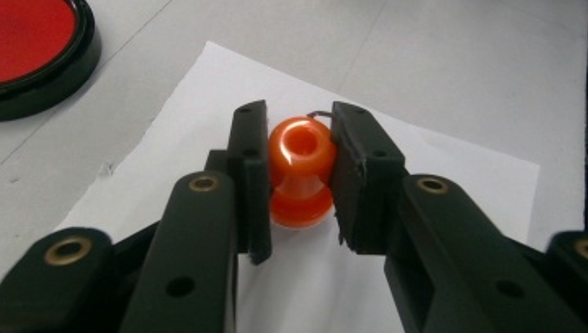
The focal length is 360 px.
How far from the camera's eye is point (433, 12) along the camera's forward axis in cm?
19.4

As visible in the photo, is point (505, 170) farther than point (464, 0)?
No

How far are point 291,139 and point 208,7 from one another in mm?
108

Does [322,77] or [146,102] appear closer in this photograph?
[146,102]

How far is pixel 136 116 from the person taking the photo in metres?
0.134

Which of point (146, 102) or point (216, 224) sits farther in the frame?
point (146, 102)

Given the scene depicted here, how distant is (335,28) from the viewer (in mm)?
175

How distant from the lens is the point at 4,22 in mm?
130

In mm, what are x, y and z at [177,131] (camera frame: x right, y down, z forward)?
(-45, -13, 134)

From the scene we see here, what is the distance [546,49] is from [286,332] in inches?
7.74

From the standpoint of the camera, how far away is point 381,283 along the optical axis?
119 mm

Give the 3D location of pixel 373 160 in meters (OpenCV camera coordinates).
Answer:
(0.017, -0.001, 0.077)

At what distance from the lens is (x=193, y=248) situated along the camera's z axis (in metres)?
0.055

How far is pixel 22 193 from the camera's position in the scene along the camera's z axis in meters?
0.113

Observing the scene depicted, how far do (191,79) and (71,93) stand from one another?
4.7cm

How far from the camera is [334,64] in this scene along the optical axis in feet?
0.537

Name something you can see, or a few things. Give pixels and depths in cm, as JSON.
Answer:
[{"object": "orange stamp", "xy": [301, 170], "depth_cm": 9.4}, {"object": "paper", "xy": [451, 159], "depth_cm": 14.9}]

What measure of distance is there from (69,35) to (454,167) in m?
0.161
